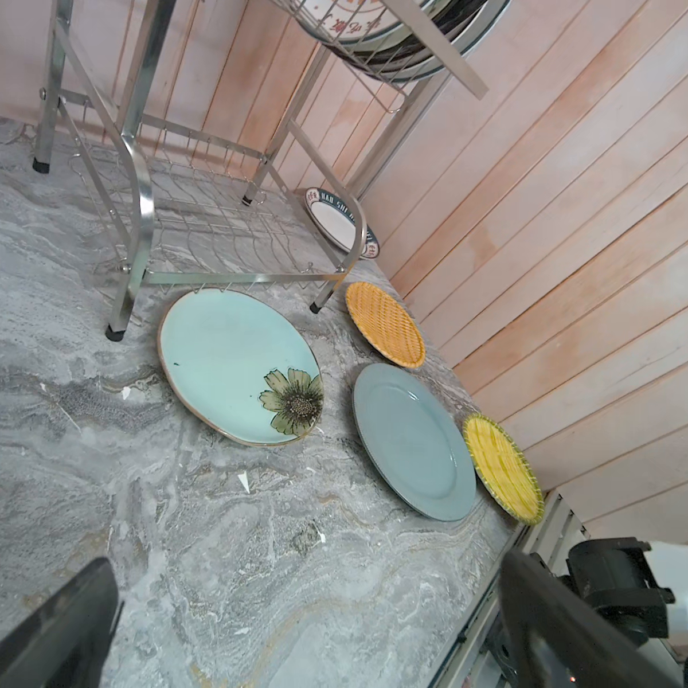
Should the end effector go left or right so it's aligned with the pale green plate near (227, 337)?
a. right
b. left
b
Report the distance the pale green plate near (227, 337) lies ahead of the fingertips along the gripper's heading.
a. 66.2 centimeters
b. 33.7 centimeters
b
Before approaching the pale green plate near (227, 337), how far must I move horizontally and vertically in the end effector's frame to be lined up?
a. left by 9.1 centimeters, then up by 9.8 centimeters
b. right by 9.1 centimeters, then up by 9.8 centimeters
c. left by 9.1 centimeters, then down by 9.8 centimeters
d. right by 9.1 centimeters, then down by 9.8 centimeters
c
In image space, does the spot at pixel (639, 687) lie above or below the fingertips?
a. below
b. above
a
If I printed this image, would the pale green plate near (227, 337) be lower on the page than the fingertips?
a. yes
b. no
b
